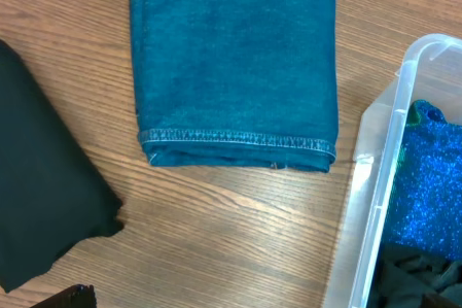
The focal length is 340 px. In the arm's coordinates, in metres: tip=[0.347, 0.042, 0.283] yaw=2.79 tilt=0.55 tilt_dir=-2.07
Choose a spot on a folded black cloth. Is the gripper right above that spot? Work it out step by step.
Folded black cloth: pixel (7, 196)
Spot straight below the gripper: (229, 238)
Gap right in the image ≈ -0.222 m
Gap up in the image ≈ 0.042 m
Image right, in the arm's axes = (cos(yaw), sin(yaw)) = (cos(2.79), sin(2.79)) = (-0.939, 0.344)
Image up, in the arm's axes = (-sin(yaw), cos(yaw)) = (-0.344, -0.939)
Move = gap right × image right + gap up × image up = -0.222 × (-0.939, 0.344) + 0.042 × (-0.344, -0.939) = (0.194, -0.116) m
Target = tip + move = (0.347, 0.042) + (0.194, -0.116) = (0.541, -0.074) m
Distance to move = √(0.194² + (-0.116)²) = 0.226 m
Lined up (within 0.02 m)? 0.226 ≥ 0.02, so no
